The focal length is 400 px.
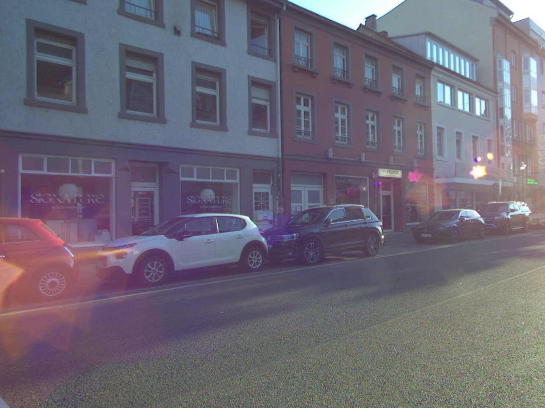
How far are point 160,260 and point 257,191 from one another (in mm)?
7520

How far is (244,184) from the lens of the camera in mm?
15230

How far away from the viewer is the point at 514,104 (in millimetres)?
32273

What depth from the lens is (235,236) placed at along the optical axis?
9810 millimetres

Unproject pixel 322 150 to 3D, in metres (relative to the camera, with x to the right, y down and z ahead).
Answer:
(2.26, -2.34, 17.85)

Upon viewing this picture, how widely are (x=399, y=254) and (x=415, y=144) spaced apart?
37.8 ft

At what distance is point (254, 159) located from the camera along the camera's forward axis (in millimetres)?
15532

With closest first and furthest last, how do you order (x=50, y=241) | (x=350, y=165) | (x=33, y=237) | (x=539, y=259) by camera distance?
(x=50, y=241)
(x=33, y=237)
(x=539, y=259)
(x=350, y=165)

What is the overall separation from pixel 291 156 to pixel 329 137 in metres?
2.61

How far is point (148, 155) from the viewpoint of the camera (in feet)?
42.7

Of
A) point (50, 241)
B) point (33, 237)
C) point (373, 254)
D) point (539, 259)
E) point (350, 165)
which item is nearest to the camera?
point (50, 241)

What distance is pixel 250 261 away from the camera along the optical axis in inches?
395

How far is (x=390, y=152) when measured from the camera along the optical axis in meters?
21.1

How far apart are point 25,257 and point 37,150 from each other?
15.9 feet

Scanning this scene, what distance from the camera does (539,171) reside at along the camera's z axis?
35257 mm

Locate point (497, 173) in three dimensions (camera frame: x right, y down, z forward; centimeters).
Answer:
(1552, -206, 2665)

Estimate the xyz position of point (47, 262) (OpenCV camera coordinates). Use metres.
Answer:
(-3.93, 1.00, 7.49)

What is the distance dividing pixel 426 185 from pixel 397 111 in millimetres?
4898

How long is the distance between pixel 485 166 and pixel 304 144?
59.2ft

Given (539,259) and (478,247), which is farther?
(478,247)

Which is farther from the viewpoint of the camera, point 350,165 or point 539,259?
point 350,165

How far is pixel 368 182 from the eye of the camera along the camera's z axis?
19909mm

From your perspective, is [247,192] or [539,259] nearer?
[539,259]
